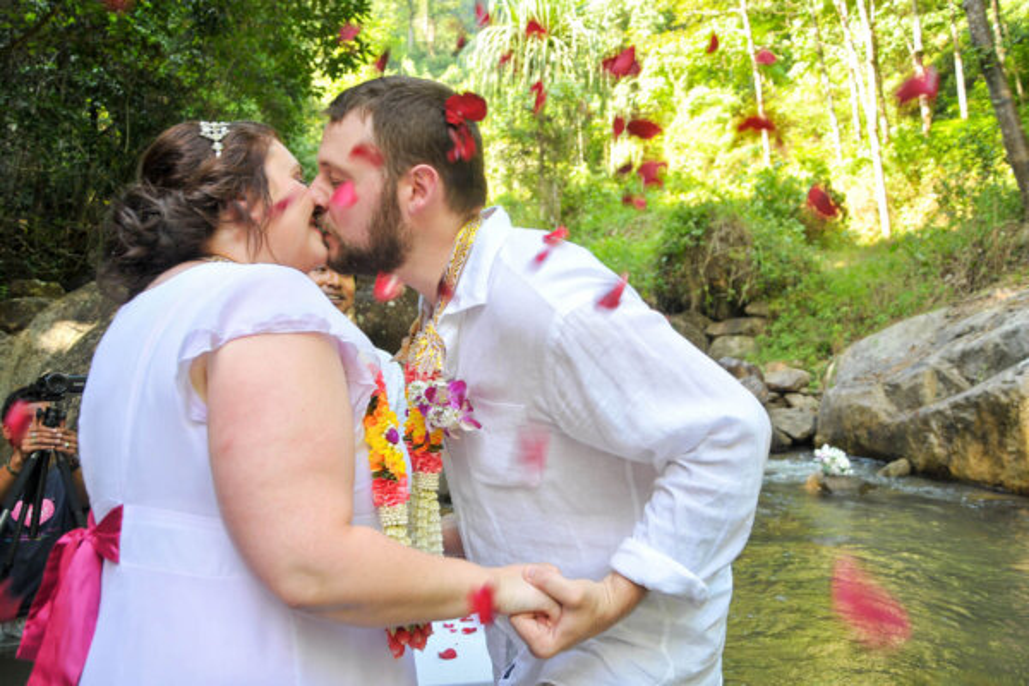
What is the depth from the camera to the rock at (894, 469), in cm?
826.6
